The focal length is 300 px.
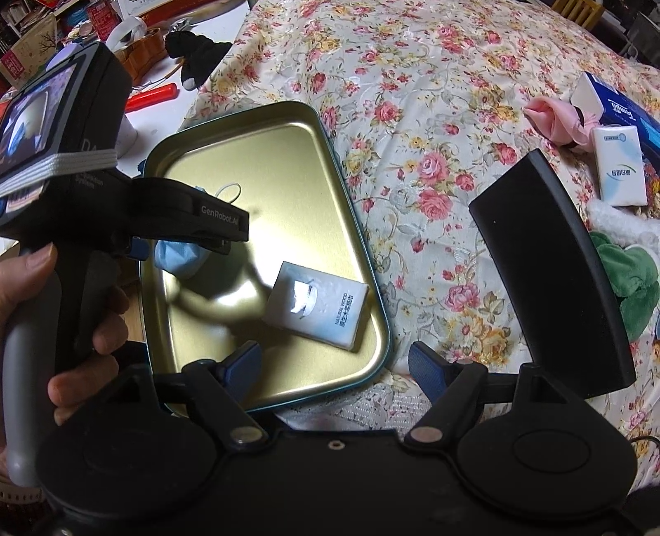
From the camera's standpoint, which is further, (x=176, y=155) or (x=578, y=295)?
(x=176, y=155)

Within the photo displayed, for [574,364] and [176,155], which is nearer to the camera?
[574,364]

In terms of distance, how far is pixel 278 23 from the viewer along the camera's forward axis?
35.3 centimetres

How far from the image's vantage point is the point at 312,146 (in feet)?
1.030

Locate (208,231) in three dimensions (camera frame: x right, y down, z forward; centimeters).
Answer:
(-6.8, -2.1, 15.1)

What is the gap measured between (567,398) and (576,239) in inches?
4.79

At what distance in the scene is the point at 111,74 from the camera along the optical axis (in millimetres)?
81

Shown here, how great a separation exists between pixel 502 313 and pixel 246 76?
37.5 centimetres

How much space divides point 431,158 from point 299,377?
8.19 inches

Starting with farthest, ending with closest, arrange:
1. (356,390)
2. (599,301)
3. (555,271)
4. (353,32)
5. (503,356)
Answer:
(353,32), (356,390), (503,356), (555,271), (599,301)

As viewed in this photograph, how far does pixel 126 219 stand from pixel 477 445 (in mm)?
153

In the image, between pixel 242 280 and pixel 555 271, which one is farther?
pixel 242 280

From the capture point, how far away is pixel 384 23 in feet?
0.996

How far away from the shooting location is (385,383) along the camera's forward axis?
21.9cm

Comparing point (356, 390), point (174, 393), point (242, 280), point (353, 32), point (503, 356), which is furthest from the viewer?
point (353, 32)

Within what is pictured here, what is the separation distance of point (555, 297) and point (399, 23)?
0.370 meters

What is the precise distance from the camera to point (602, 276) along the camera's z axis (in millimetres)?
131

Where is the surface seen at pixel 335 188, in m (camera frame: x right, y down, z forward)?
(-0.003, -0.081, 0.293)

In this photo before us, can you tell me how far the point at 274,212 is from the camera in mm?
291

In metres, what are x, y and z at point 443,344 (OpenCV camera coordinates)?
(0.076, 0.053, 0.210)

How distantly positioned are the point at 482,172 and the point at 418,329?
0.137 metres

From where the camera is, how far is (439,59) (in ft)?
0.872

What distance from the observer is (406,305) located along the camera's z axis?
0.237 meters
